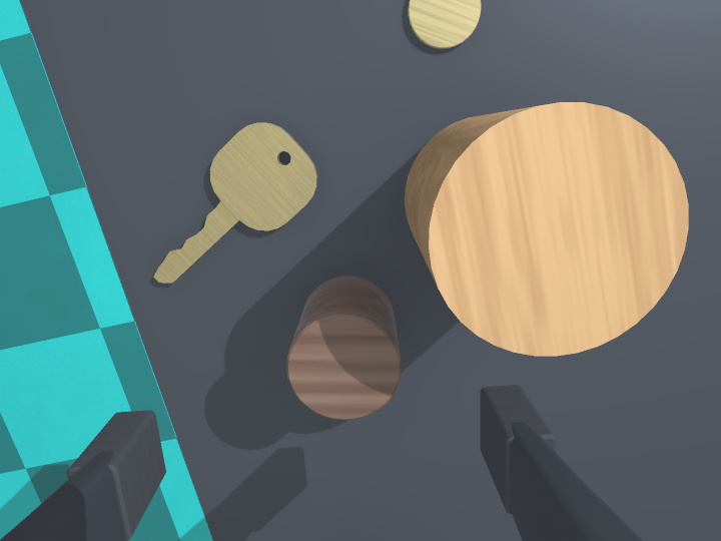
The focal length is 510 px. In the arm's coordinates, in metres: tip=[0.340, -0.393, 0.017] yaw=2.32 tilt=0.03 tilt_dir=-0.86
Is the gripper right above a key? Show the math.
Key: at (248, 190)
Going straight down, the gripper lands at: (328, 382)
Gap right in the image ≈ -0.021 m
Gap up in the image ≈ 0.046 m
Image right, in the arm's axes = (cos(yaw), sin(yaw)) = (cos(2.32), sin(2.32)) = (-0.681, 0.732)
Image up, in the arm's axes = (-sin(yaw), cos(yaw)) = (-0.732, -0.681)
Move = gap right × image right + gap up × image up = -0.021 × (-0.681, 0.732) + 0.046 × (-0.732, -0.681) = (-0.019, -0.047) m
Goal = tip + move = (0.340, -0.393) + (-0.019, -0.047) = (0.321, -0.440) m
Length of the move = √((-0.019)² + (-0.047)²) = 0.051 m
Lined up (within 0.02 m)? 0.051 ≥ 0.02, so no
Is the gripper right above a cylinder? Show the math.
Cylinder: at (345, 350)
Going straight down, the gripper lands at: (328, 382)
Gap right in the image ≈ 0.005 m
Gap up in the image ≈ 0.009 m
Image right, in the arm's axes = (cos(yaw), sin(yaw)) = (cos(2.32), sin(2.32)) = (-0.681, 0.732)
Image up, in the arm's axes = (-sin(yaw), cos(yaw)) = (-0.732, -0.681)
Move = gap right × image right + gap up × image up = 0.005 × (-0.681, 0.732) + 0.009 × (-0.732, -0.681) = (-0.010, -0.002) m
Goal = tip + move = (0.340, -0.393) + (-0.010, -0.002) = (0.330, -0.395) m
Length of the move = √((-0.010)² + (-0.002)²) = 0.010 m
Lined up (within 0.02 m)? 0.010 < 0.02, so yes
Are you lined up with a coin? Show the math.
Coin: at (444, 21)
Going straight down, the gripper lands at: (328, 382)
Gap right in the image ≈ 0.036 m
Gap up in the image ≈ 0.088 m
Image right, in the arm's axes = (cos(yaw), sin(yaw)) = (cos(2.32), sin(2.32)) = (-0.681, 0.732)
Image up, in the arm's axes = (-sin(yaw), cos(yaw)) = (-0.732, -0.681)
Move = gap right × image right + gap up × image up = 0.036 × (-0.681, 0.732) + 0.088 × (-0.732, -0.681) = (-0.089, -0.034) m
Goal = tip + move = (0.340, -0.393) + (-0.089, -0.034) = (0.251, -0.427) m
Length of the move = √((-0.089)² + (-0.034)²) = 0.095 m
Lined up (within 0.02 m)? 0.095 ≥ 0.02, so no
